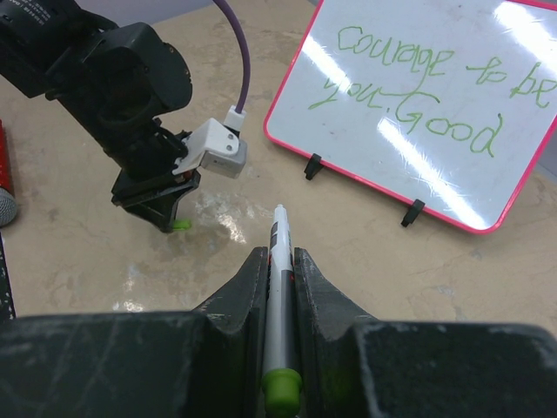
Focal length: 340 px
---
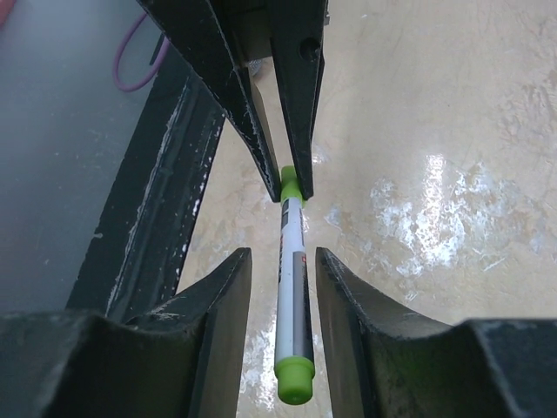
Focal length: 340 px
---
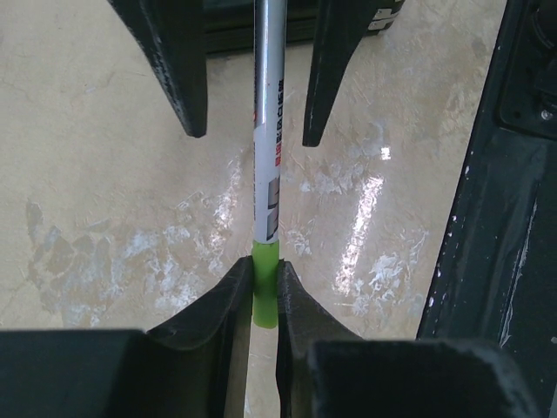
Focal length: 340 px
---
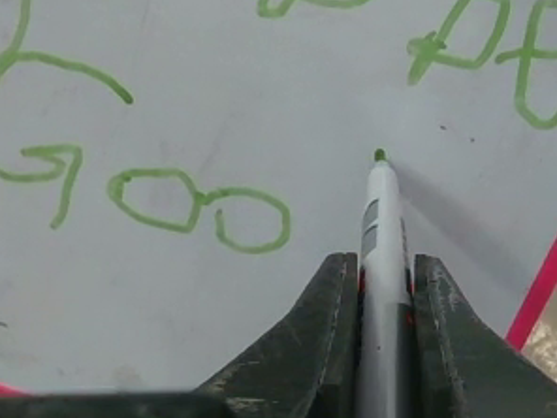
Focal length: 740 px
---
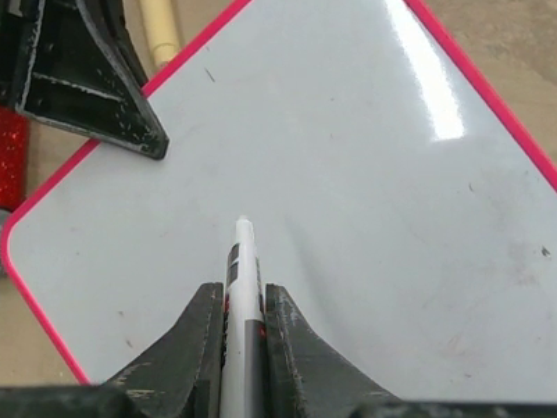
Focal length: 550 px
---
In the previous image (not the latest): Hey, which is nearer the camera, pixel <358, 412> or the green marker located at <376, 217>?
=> pixel <358, 412>
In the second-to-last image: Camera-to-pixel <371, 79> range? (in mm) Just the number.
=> 197
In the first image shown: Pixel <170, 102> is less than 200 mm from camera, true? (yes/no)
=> no
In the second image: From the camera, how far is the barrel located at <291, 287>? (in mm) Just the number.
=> 113
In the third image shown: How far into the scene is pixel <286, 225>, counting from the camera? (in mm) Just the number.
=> 279
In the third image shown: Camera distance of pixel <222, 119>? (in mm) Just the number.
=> 287
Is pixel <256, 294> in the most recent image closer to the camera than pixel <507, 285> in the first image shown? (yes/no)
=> yes
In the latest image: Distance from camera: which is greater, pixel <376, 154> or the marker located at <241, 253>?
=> pixel <376, 154>
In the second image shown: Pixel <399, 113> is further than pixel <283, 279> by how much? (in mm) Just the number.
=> 230
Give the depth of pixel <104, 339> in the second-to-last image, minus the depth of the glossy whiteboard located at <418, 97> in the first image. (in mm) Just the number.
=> -182
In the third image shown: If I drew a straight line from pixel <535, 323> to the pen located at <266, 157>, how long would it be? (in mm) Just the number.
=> 275
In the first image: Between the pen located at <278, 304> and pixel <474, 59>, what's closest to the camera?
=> pen located at <278, 304>
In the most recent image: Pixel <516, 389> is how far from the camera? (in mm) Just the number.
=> 259
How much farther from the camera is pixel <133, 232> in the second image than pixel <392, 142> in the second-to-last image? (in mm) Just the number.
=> 154
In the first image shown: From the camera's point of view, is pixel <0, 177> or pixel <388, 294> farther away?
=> pixel <0, 177>
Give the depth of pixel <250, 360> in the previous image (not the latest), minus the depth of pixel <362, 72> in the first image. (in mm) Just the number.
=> -379
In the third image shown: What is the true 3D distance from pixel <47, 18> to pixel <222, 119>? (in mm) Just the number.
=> 178
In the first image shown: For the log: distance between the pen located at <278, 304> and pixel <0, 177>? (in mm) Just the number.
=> 556
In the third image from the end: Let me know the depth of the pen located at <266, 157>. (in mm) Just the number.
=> 122
